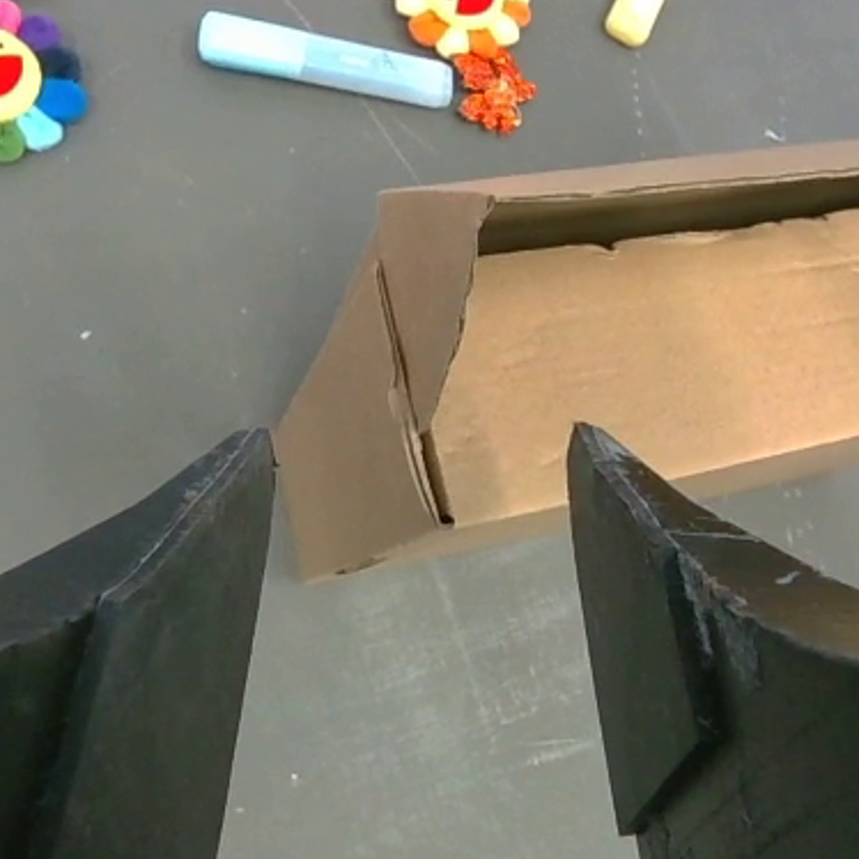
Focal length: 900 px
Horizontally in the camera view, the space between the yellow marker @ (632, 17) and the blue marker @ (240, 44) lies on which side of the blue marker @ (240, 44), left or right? right
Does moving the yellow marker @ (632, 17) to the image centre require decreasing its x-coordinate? yes
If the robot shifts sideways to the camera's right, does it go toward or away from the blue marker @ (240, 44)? away from
